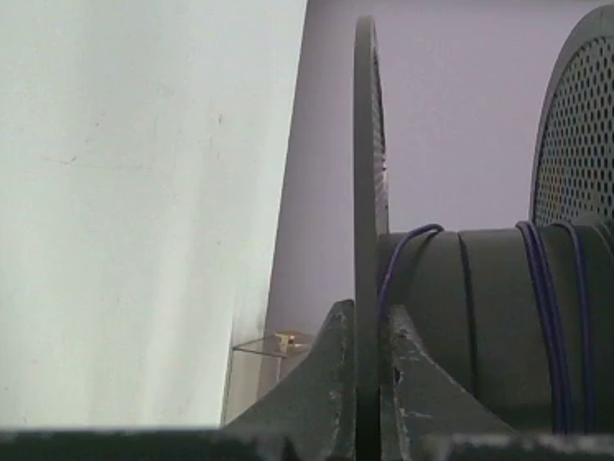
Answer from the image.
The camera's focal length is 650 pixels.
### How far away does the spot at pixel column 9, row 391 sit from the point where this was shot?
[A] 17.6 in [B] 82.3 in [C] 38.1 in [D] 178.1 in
[A] 17.6 in

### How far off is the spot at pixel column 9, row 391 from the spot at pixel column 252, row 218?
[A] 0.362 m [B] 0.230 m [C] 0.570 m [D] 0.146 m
[A] 0.362 m

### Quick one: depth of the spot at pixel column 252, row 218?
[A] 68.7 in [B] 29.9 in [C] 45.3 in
[B] 29.9 in

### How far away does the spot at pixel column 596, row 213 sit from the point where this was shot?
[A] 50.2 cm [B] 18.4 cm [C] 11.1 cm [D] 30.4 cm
[B] 18.4 cm

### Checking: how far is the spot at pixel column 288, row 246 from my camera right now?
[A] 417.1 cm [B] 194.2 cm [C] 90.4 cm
[C] 90.4 cm

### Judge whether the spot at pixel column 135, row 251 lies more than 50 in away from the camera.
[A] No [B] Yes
[A] No

